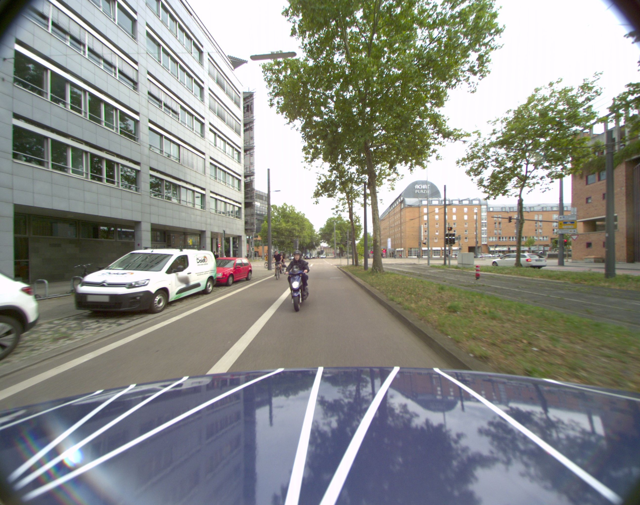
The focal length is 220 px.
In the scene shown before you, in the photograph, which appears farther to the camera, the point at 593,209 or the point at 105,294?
the point at 593,209

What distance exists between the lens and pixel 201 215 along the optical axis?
19955 millimetres

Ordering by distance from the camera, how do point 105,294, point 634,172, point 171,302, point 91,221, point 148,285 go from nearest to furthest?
point 105,294, point 148,285, point 171,302, point 91,221, point 634,172

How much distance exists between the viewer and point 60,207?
10.9 m

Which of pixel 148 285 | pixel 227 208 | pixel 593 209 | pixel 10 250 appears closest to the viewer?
pixel 148 285

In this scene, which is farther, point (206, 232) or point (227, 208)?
point (227, 208)

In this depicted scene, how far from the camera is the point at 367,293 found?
27.5 ft

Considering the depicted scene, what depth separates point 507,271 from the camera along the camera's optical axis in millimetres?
16257

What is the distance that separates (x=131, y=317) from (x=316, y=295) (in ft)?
18.5

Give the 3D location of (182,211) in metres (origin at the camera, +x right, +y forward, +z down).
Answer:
(-11.07, 17.97, -3.45)

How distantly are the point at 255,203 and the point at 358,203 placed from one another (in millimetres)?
12868

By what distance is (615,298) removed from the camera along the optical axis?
7469 mm

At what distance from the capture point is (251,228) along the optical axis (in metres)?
27.1

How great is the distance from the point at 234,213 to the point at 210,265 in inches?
681

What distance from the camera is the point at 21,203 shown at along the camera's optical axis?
9.62m

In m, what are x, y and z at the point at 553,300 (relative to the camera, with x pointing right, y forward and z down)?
(7.73, 7.49, 1.52)

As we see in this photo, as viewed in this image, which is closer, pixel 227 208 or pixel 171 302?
pixel 171 302

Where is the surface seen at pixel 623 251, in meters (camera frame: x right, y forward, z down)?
(38.21, 28.43, -0.45)

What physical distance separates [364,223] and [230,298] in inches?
480

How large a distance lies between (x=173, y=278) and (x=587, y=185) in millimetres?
52074

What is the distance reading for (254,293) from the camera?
10.0 metres

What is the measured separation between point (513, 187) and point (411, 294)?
2007 cm

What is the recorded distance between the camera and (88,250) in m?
13.9
